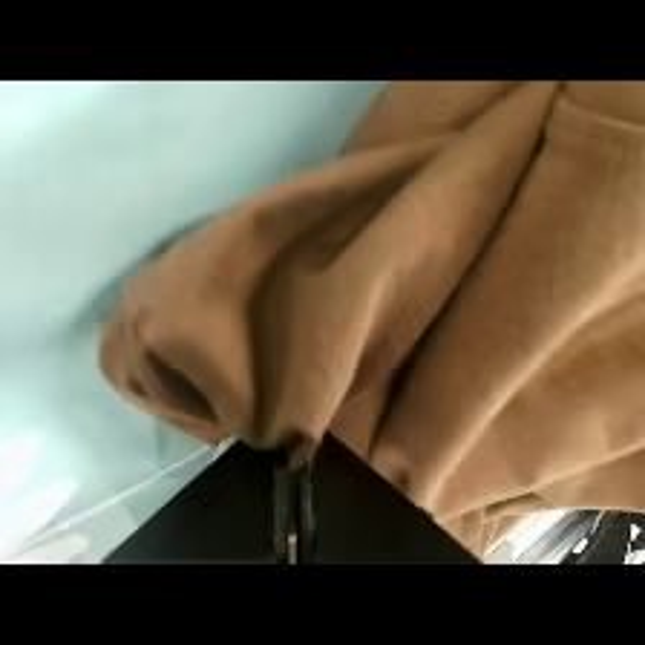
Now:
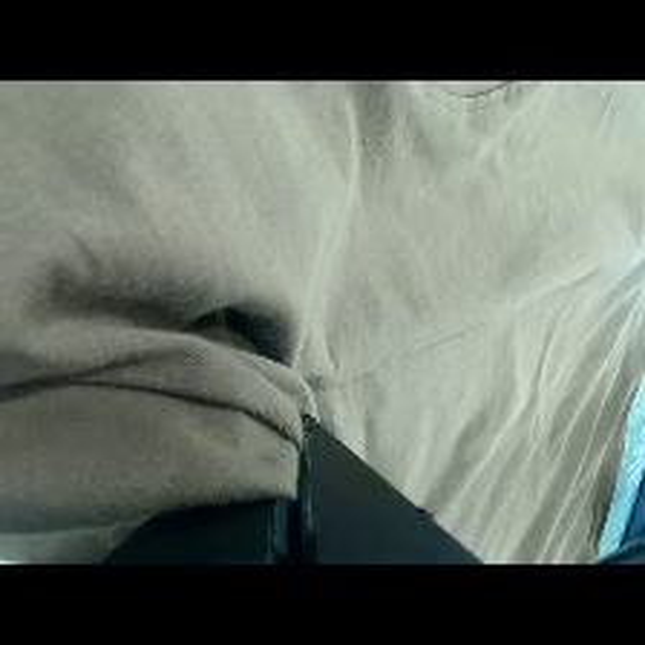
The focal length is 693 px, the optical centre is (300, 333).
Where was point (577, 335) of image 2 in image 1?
out of view
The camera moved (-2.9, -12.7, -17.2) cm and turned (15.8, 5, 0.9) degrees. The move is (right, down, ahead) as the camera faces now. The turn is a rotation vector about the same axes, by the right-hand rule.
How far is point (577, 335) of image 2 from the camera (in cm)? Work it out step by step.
In image 1: out of view, so can't triangulate
Depth ≈ 42.0 cm
